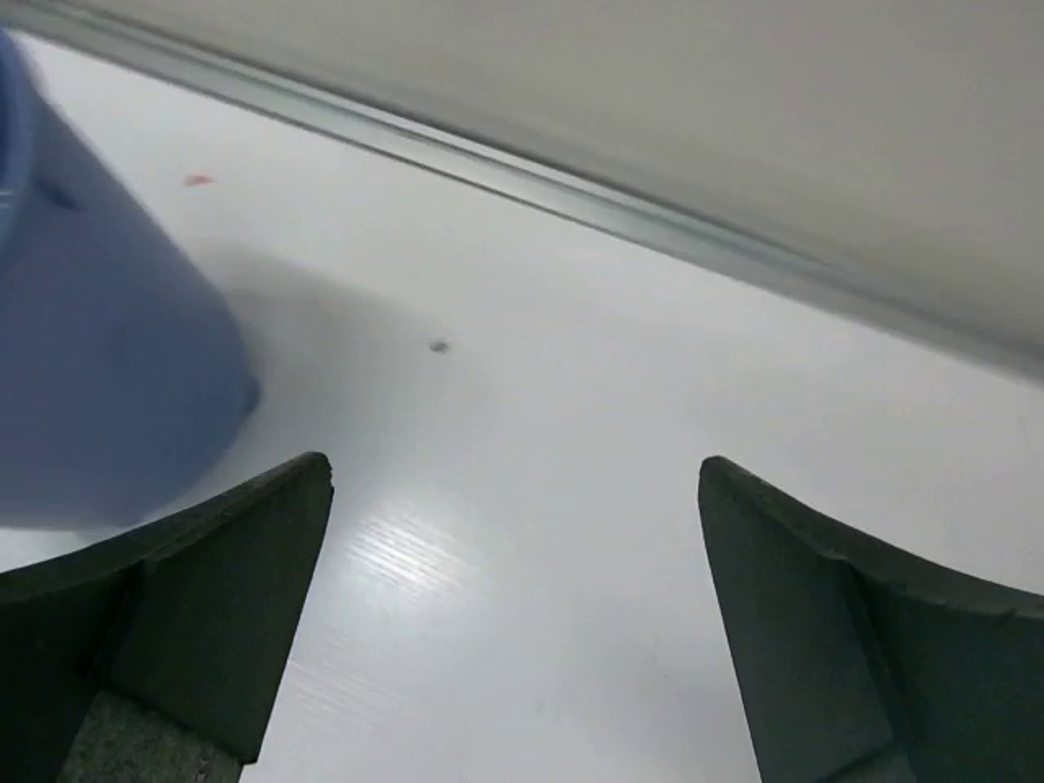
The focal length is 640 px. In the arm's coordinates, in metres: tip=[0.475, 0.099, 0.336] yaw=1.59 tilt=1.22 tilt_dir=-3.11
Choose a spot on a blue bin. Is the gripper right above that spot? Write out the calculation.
Blue bin: at (128, 387)
Spot straight below the gripper: (539, 568)
Error right in the picture ≈ -0.214 m
Error up in the picture ≈ 0.078 m
Picture right, in the arm's axes = (cos(yaw), sin(yaw)) = (cos(1.59), sin(1.59)) = (-0.019, 1.000)
Picture up, in the arm's axes = (-sin(yaw), cos(yaw)) = (-1.000, -0.019)
Move = error right × picture right + error up × picture up = -0.214 × (-0.019, 1.000) + 0.078 × (-1.000, -0.019) = (-0.074, -0.215) m
Target = tip + move = (0.475, 0.099) + (-0.074, -0.215) = (0.401, -0.116) m
Distance to move = √((-0.074)² + (-0.215)²) = 0.227 m
Lined up (within 0.02 m)? 0.227 ≥ 0.02, so no
